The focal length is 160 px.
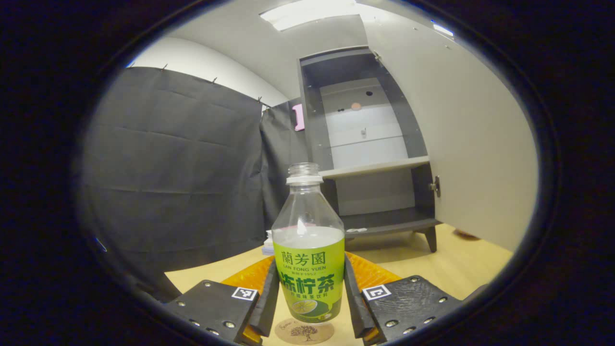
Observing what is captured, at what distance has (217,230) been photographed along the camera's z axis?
824 mm

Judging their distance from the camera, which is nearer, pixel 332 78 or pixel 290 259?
pixel 290 259

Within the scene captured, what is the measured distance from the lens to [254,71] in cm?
185.9

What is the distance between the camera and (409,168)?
52.5 centimetres

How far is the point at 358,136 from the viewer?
70.0cm

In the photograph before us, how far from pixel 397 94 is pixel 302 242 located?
69.7 centimetres

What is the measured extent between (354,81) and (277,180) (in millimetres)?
963

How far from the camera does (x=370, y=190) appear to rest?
64.6 centimetres

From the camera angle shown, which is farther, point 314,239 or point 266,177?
point 266,177

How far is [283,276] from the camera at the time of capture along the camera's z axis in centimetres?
10.1

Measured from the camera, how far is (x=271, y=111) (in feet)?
4.74

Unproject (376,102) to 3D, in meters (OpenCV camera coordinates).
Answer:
(0.378, -0.441, 0.676)

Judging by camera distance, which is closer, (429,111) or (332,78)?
(429,111)

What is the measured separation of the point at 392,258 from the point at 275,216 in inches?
36.11

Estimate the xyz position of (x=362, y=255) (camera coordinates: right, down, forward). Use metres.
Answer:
(0.202, 0.329, 0.455)

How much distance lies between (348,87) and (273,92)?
197.1 centimetres

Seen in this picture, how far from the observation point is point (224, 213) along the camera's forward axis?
904 millimetres
